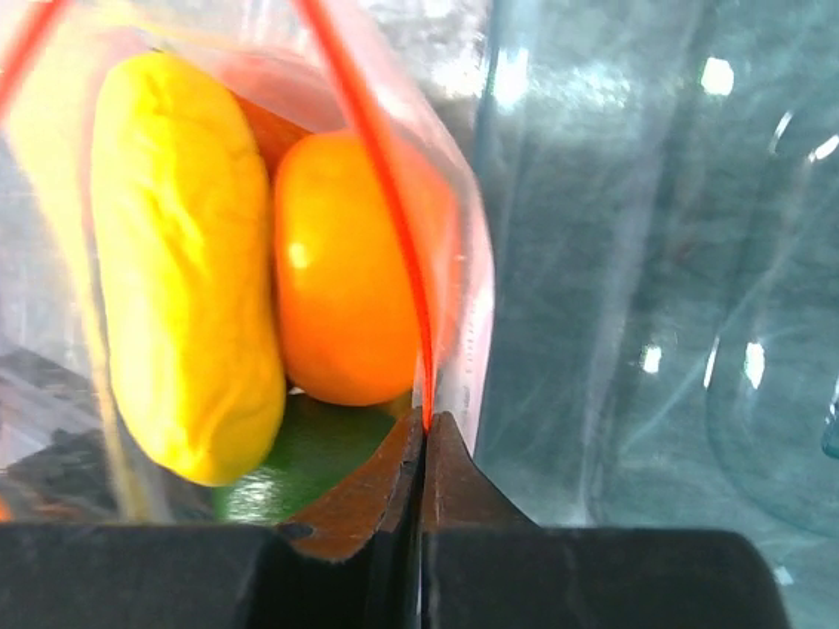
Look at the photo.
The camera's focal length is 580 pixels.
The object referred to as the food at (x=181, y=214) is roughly 11.7 centimetres long.
